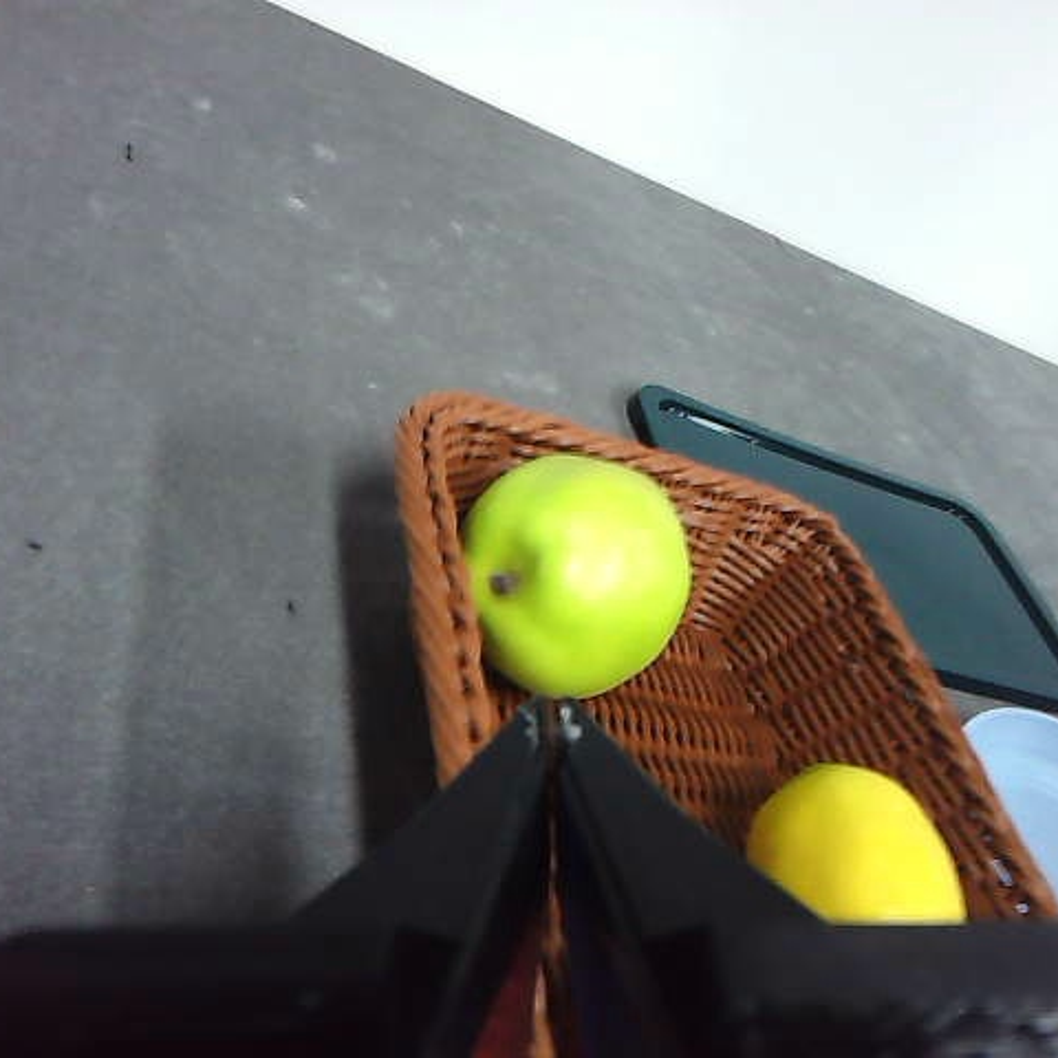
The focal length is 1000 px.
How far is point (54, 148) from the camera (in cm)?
42.7
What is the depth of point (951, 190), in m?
0.878
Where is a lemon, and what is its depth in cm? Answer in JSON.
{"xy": [840, 836], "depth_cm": 27.4}
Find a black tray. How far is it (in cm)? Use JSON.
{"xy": [968, 605], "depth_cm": 55.6}
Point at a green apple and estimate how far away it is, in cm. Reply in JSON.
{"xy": [576, 545], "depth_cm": 27.6}
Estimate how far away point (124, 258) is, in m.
0.398
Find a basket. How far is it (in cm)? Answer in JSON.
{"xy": [792, 666], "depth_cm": 38.4}
